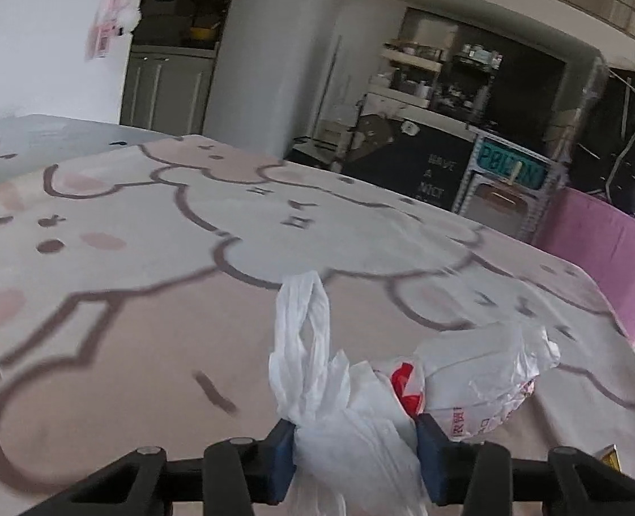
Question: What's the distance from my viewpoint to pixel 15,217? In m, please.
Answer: Roughly 0.335 meters.

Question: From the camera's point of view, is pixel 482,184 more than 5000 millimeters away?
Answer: No.

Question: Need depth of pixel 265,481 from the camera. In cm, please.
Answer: Roughly 8.9 centimeters.

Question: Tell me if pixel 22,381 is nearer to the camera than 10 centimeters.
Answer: No.

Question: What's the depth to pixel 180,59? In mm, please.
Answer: Roughly 2194 millimeters.

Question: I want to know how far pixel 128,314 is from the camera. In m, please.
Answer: Roughly 0.256 meters.

